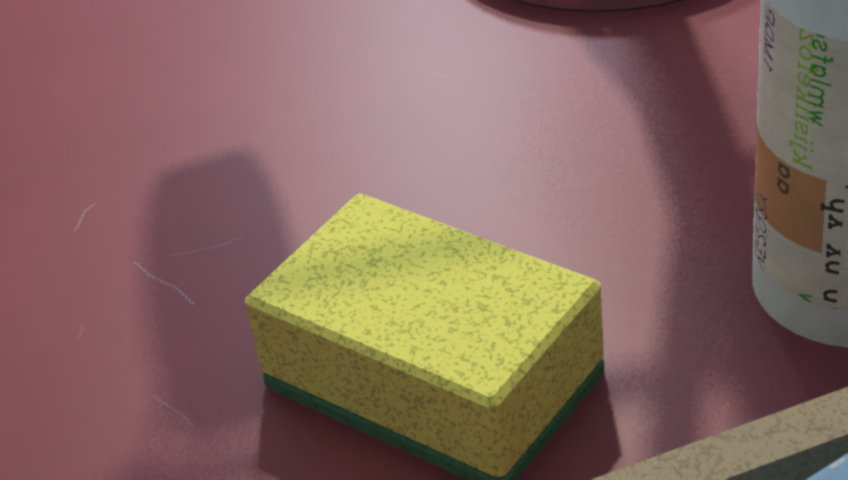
* **range to the sponge at (x=430, y=338) (millimetres):** 462
* **closer: point (x=233, y=210) or point (x=514, y=470):** point (x=514, y=470)
* **point (x=655, y=440)/point (x=353, y=139) farther from lens:** point (x=353, y=139)
* **measured depth of point (x=350, y=192) (millimetres):** 578
* **point (x=795, y=218) distance from lens (millimetres):** 475
* **point (x=399, y=239) camera distance (millimetres):** 496
